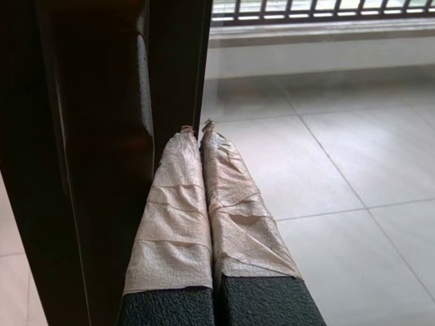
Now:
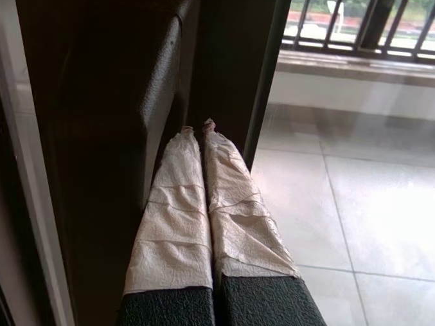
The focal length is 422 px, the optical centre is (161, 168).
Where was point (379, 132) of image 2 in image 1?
[222, 93]
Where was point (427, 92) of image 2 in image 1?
[255, 50]
